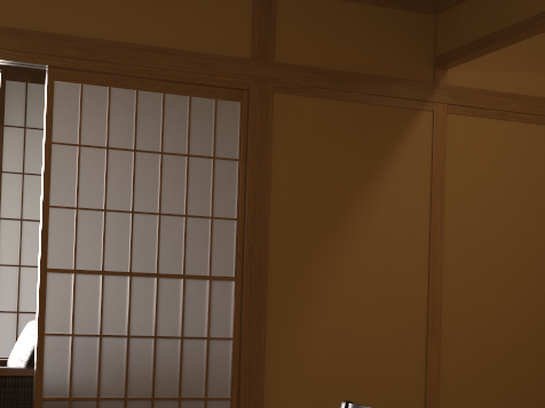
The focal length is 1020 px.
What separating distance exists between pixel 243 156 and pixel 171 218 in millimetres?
3581

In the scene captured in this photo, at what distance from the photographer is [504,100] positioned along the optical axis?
5.63 m

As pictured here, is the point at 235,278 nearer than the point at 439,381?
Yes

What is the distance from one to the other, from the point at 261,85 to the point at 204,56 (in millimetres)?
322

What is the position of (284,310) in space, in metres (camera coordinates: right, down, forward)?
(0.06, 0.53, 5.04)

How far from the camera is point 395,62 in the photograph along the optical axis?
541cm

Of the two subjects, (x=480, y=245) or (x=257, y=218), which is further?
(x=480, y=245)

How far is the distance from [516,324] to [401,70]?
4.99ft

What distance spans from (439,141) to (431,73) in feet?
1.19

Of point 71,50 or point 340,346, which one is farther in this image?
point 340,346

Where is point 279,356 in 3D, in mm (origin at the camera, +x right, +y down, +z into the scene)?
(37, 757, 5009)

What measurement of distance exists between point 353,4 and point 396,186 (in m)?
0.97

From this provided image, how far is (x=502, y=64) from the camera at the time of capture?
5.67 m

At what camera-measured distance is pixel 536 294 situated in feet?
18.5

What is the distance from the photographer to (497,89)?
5644 millimetres

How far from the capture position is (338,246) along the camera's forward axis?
5.19 meters

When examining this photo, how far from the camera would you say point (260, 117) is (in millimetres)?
5072

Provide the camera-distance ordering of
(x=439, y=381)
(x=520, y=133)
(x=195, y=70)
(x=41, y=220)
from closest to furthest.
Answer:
1. (x=41, y=220)
2. (x=195, y=70)
3. (x=439, y=381)
4. (x=520, y=133)

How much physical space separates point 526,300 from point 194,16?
237cm

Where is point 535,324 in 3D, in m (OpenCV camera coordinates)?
(1.45, 0.67, 5.61)

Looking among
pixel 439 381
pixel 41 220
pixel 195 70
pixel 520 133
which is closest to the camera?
pixel 41 220

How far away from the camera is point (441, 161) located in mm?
5453

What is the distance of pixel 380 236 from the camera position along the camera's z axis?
5288 millimetres
